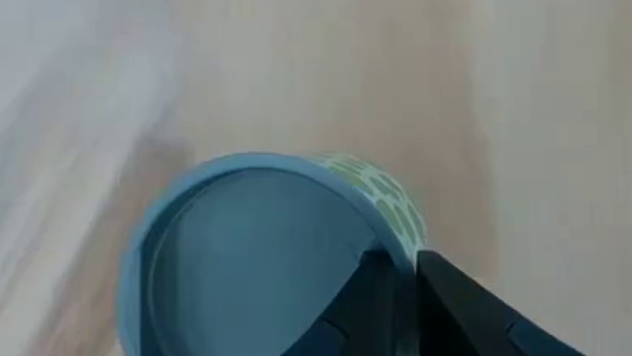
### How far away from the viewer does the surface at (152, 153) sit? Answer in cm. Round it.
That's 24 cm.

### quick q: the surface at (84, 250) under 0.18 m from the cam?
No.

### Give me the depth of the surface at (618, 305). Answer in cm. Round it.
The surface at (618, 305) sits about 22 cm away.

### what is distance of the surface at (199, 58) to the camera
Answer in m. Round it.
Estimated at 0.24 m.

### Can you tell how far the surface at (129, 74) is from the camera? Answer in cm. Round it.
24 cm or so.

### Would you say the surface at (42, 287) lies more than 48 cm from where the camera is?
No.

